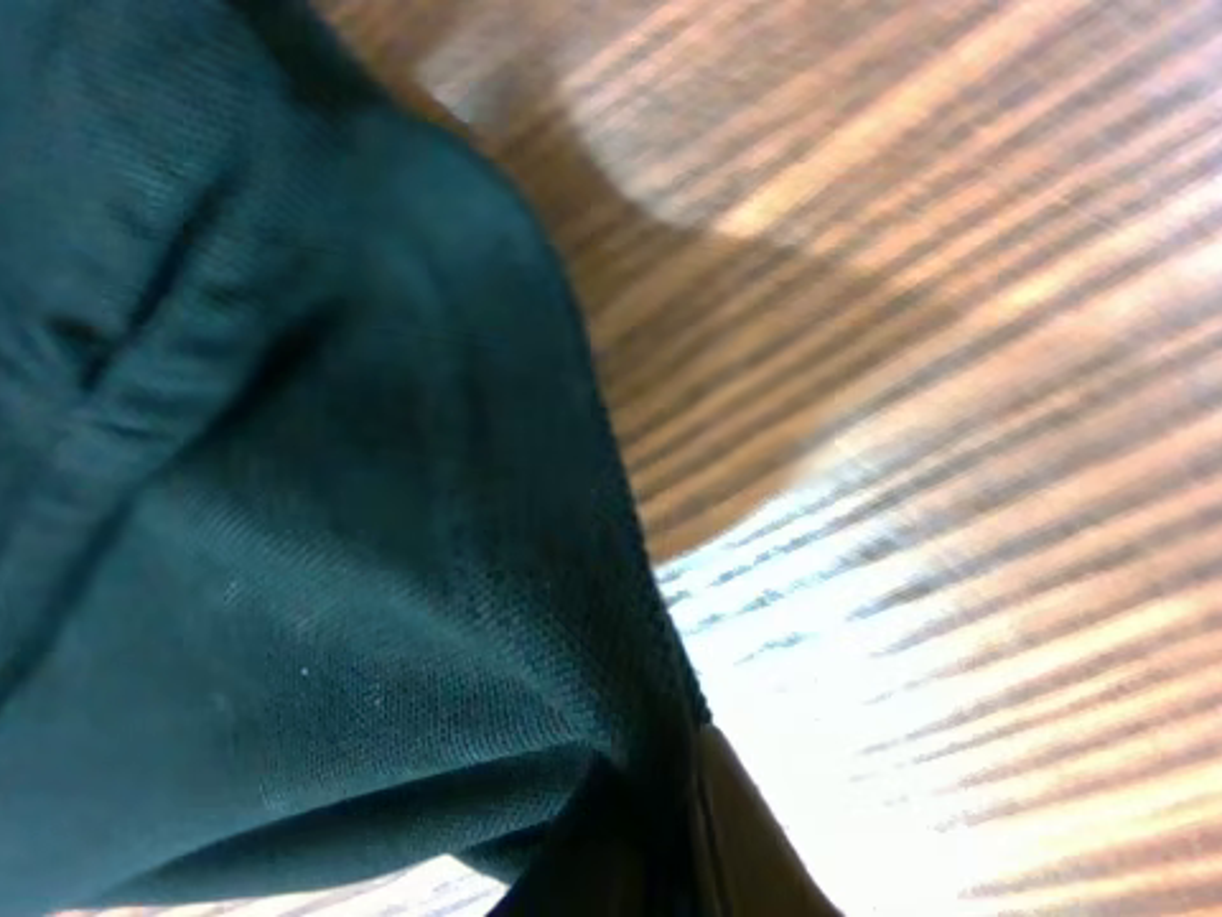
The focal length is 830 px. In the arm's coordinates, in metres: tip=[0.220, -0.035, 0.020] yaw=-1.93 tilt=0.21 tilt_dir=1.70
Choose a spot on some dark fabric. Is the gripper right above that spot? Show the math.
Dark fabric: at (268, 640)
Where the gripper would land: (705, 580)
Gap right in the image ≈ -0.070 m
Gap up in the image ≈ -0.016 m
Image right, in the arm's axes = (cos(yaw), sin(yaw)) = (cos(-1.93), sin(-1.93)) = (-0.352, -0.936)
Image up, in the arm's axes = (-sin(yaw), cos(yaw)) = (0.936, -0.352)
Move = gap right * image right + gap up * image up = -0.070 * (-0.352, -0.936) + (-0.016) * (0.936, -0.352) = (0.010, 0.071) m
Goal = tip + move = (0.220, -0.035) + (0.010, 0.071) = (0.230, 0.036) m
Length of the move = sqrt(0.010^2 + 0.071^2) = 0.072 m
Lined up (within 0.02 m)? 0.072 >= 0.02, so no
